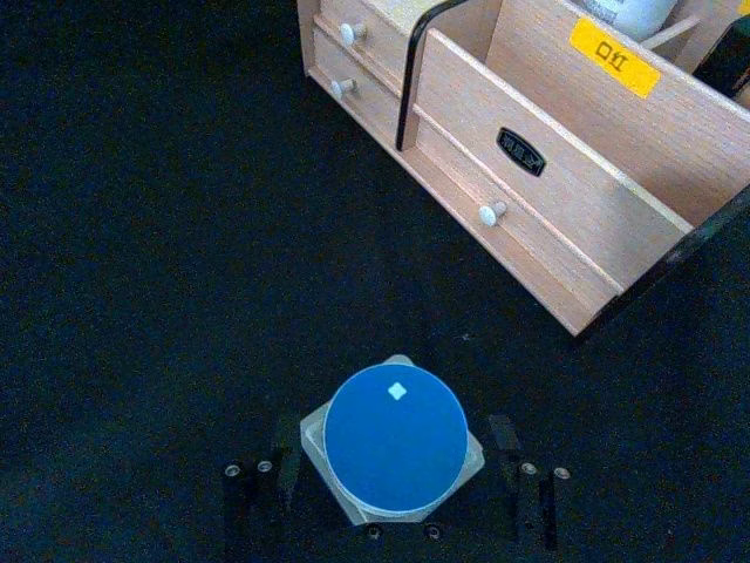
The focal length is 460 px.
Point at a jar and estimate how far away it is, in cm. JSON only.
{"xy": [395, 438], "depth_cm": 16.9}
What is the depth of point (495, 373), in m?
0.242
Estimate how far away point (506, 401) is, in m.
0.234
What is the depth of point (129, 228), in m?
0.277
